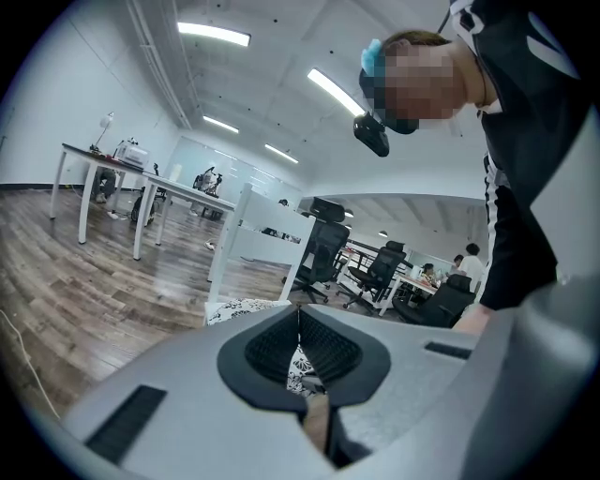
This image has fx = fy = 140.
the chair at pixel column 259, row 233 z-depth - 0.51 meters
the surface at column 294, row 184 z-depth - 5.75 meters
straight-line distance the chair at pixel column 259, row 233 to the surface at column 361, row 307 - 2.10 meters
